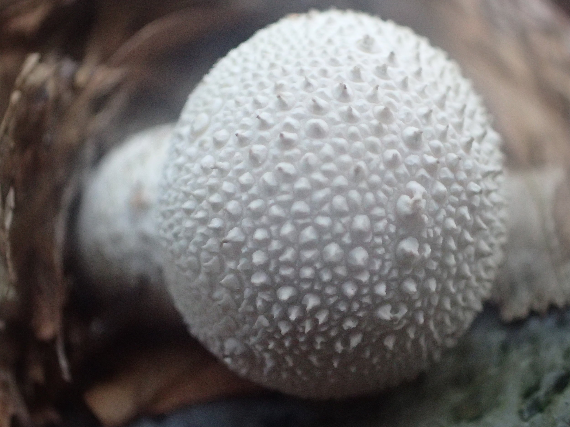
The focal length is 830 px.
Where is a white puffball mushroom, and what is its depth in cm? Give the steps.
Location: (331, 206)
Edges: (308, 394), (357, 13)
Apparent size = √((357 − 308)² + (394 − 13)²) = 384 px
Physical size ≈ 3.0 cm
Depth = focal length × physical size / apparent size = 830 × 3.0 / 384 = 6.5 cm
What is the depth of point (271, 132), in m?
0.063
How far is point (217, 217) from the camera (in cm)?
6.4
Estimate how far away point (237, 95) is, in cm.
6.7
